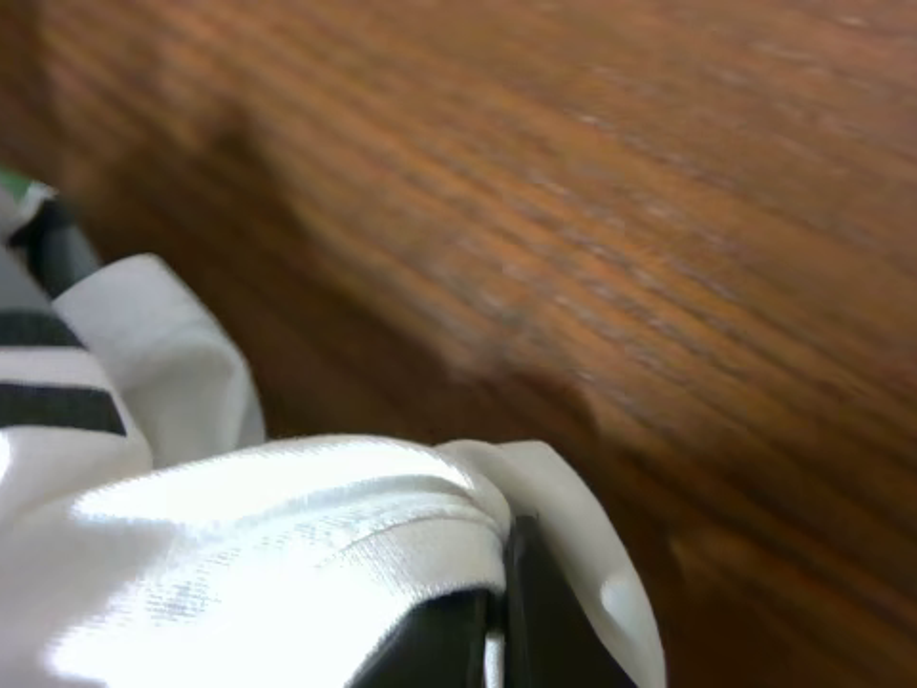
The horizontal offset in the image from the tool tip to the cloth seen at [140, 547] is 6 cm to the left.
